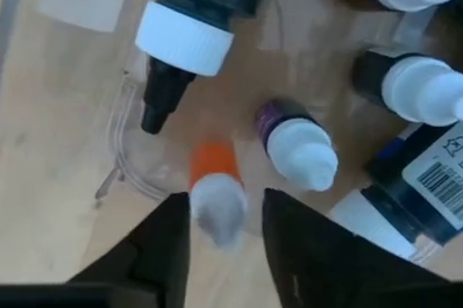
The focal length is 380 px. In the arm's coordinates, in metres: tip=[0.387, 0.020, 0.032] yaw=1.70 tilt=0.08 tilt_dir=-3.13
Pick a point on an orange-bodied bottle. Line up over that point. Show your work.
Orange-bodied bottle: pixel (216, 187)
Going straight down, the gripper lands at: (222, 199)
Error right in the image ≈ -0.002 m
Error up in the image ≈ 0.003 m
Image right, in the arm's axes = (cos(yaw), sin(yaw)) = (cos(1.70), sin(1.70)) = (-0.129, 0.992)
Image up, in the arm's axes = (-sin(yaw), cos(yaw)) = (-0.992, -0.129)
Move = error right * image right + error up * image up = -0.002 * (-0.129, 0.992) + 0.003 * (-0.992, -0.129) = (-0.003, -0.002) m
Goal = tip + move = (0.387, 0.020) + (-0.003, -0.002) = (0.384, 0.018) m
Length of the move = sqrt((-0.003)^2 + (-0.002)^2) = 0.004 m
Lined up already (within 0.02 m)? 0.004 < 0.02, so yes
